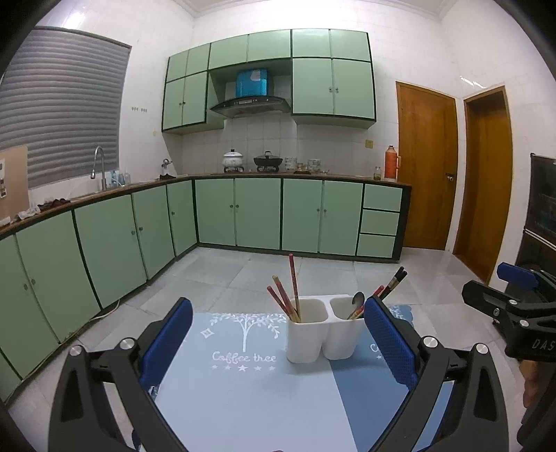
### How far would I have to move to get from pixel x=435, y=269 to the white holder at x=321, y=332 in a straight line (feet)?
Around 6.9 feet, point to point.

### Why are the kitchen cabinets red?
They're green, not red

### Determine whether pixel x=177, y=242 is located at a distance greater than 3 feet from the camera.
yes

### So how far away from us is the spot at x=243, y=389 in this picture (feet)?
Around 1.0 feet.

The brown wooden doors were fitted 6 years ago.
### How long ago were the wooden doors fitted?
6 years ago

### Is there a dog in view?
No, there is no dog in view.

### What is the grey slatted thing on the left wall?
A window blind

